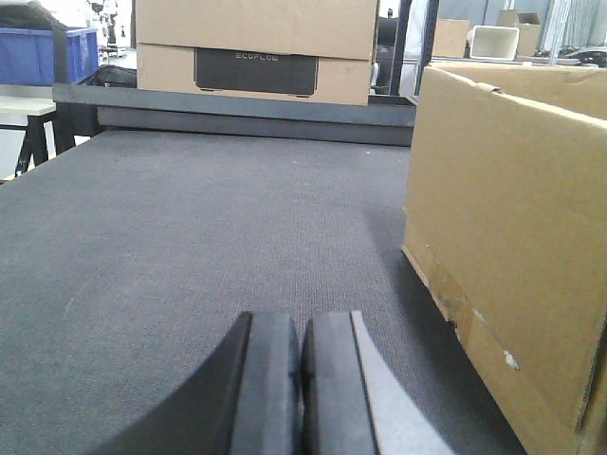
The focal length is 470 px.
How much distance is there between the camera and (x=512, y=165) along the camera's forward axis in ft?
0.93

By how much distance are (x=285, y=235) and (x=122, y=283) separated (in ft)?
0.63

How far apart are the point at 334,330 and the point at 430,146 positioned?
36.8 centimetres

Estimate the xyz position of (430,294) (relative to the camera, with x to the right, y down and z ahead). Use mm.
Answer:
(129, 83, 446)

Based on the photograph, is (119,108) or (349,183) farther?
(119,108)

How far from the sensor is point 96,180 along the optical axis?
0.70 meters

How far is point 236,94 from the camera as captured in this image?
995 mm

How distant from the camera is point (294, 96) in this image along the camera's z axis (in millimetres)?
1004

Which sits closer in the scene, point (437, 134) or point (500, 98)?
point (500, 98)

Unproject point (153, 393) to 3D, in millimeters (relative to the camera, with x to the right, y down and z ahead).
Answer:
(-91, 122, 307)

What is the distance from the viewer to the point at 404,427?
2.67 inches

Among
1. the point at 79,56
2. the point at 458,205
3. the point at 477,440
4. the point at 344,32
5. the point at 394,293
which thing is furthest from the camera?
the point at 79,56

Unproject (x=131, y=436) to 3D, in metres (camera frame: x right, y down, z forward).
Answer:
(-0.023, 0.032, 0.066)

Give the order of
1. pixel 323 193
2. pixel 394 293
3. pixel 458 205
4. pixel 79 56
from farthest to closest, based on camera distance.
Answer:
pixel 79 56 → pixel 323 193 → pixel 394 293 → pixel 458 205

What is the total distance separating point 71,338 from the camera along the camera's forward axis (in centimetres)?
35.3

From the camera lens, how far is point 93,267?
1.485 ft

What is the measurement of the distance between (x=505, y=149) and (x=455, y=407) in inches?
6.80

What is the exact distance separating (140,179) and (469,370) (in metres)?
0.54

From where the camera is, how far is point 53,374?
1.043 ft

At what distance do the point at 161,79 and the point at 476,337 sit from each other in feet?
2.73

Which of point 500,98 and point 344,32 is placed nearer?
point 500,98

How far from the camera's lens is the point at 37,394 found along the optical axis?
302 millimetres

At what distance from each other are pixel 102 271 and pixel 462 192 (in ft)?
1.08
